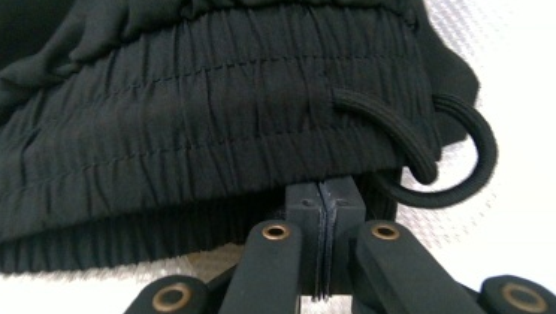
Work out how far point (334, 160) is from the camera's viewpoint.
I'd estimate 3.7 in.
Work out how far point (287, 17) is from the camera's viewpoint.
I'd estimate 3.8 in.
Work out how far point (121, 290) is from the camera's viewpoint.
I'd estimate 5.0 in.
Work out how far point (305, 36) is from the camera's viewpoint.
I'd estimate 3.8 in.
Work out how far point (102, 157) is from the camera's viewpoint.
I'd estimate 3.7 in.
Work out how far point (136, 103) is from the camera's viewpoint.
I'd estimate 3.6 in.
